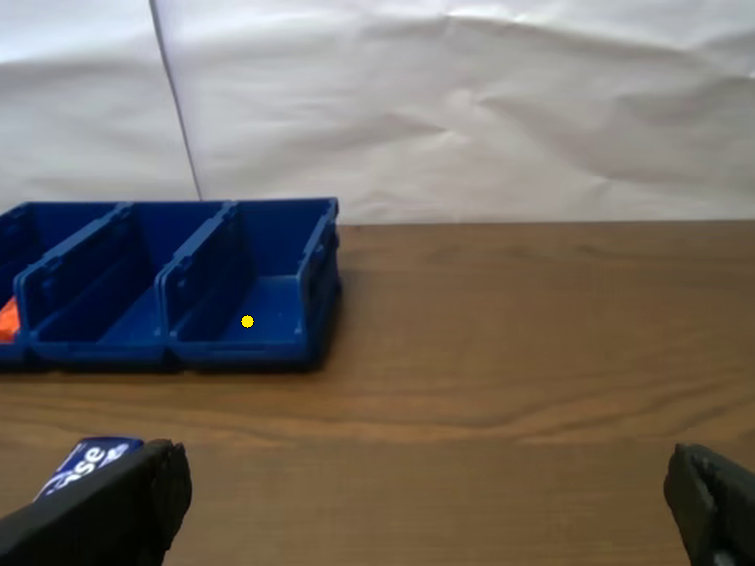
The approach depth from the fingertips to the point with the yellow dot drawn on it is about 30 cm.
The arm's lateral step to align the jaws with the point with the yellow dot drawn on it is 16 cm to the left.
